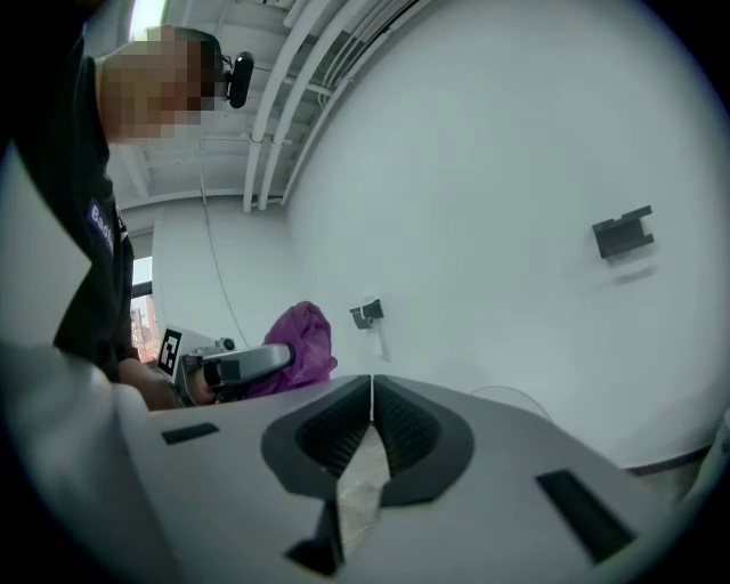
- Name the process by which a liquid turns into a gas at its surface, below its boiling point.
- Evaporation
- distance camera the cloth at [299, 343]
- About 16.5cm from the camera.
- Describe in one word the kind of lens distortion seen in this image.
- Fisheye
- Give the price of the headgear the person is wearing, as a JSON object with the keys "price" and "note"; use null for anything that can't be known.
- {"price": null, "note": "The price can't be told from the photo."}
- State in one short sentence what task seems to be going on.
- A person seems to be handling a purple cloth with a hand-held gripper.
